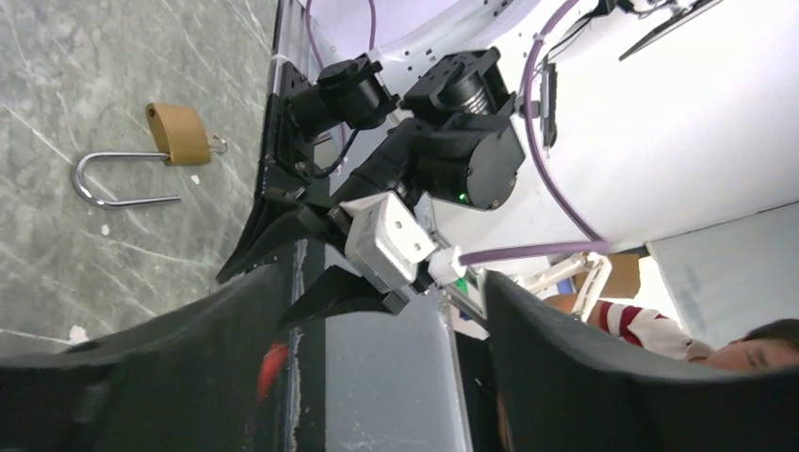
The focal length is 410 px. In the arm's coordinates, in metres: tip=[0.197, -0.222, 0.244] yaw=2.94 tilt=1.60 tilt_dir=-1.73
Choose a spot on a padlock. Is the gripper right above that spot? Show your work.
Padlock: pixel (175, 124)
Spot straight below the gripper: (57, 394)
Error right in the image ≈ -0.030 m (measured parallel to the ground, though from here the point appears right of the landing spot)
Error up in the image ≈ 0.232 m
Image right, in the arm's axes = (cos(yaw), sin(yaw)) = (cos(2.94), sin(2.94)) = (-0.980, 0.200)
Image up, in the arm's axes = (-sin(yaw), cos(yaw)) = (-0.200, -0.980)
Move = error right × image right + error up × image up = -0.030 × (-0.980, 0.200) + 0.232 × (-0.200, -0.980) = (-0.017, -0.233) m
Target = tip + move = (0.197, -0.222) + (-0.017, -0.233) = (0.180, -0.455) m
Length of the move = √((-0.017)² + (-0.233)²) = 0.234 m
Lined up (within 0.02 m)? 0.234 ≥ 0.02, so no
